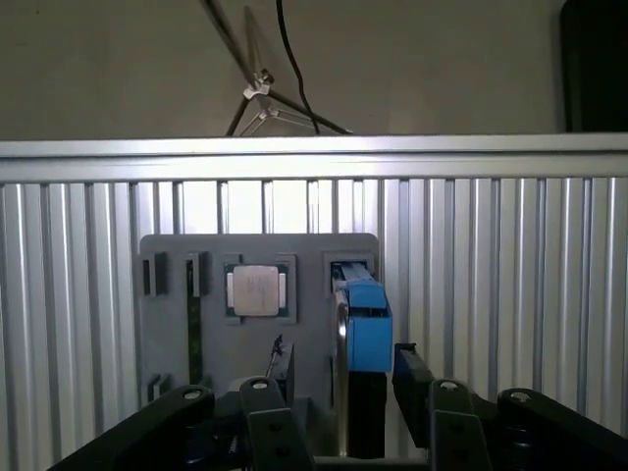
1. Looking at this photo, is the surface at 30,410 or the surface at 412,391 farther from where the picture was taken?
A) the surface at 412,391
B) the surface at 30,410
B)
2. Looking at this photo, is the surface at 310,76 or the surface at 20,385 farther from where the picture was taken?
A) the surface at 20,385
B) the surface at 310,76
B)
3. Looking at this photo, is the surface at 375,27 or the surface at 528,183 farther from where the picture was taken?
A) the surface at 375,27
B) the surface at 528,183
A)
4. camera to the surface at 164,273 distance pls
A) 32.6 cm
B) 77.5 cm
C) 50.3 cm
A)
